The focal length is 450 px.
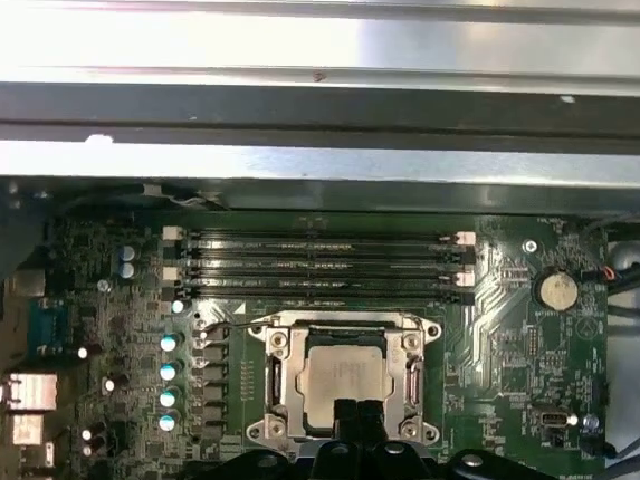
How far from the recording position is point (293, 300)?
0.236 meters

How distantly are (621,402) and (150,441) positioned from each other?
26.5 centimetres

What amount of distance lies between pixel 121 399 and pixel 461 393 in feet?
0.598

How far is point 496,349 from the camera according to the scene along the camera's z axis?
0.772 feet

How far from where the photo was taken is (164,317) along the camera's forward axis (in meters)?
0.236

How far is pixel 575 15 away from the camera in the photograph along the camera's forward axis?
0.872 ft

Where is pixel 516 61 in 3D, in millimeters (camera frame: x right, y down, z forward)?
(118, -107, 264)

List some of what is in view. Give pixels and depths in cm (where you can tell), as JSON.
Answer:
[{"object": "thin wire lever", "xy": [229, 328]}, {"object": "cpu cover", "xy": [410, 361], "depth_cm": 23.0}]

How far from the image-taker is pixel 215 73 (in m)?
0.266

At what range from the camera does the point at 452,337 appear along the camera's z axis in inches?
9.27

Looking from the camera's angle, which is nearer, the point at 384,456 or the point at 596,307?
the point at 384,456

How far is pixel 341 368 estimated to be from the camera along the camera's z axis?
0.745 feet

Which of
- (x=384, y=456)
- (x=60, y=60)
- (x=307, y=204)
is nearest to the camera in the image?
(x=384, y=456)

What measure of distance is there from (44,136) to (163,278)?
0.137m

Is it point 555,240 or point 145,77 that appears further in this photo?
point 145,77

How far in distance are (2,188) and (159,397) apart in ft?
0.423

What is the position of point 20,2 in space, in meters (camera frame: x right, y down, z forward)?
(-0.176, -0.139, 0.264)

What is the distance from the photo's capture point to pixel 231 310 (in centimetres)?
23.6
